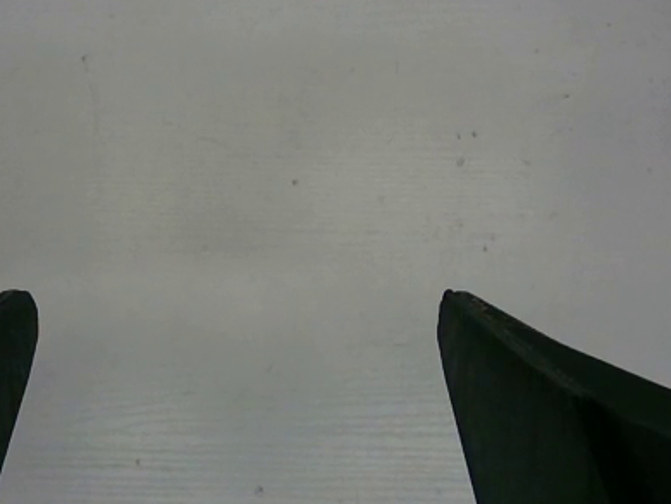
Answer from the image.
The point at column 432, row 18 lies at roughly 34 cm from the camera.
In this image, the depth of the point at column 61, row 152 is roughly 32 cm.
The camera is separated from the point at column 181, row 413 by 33 cm.
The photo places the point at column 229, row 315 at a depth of 33 cm.
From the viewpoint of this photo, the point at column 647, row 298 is 35 cm away.
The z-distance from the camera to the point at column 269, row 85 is 33 cm.
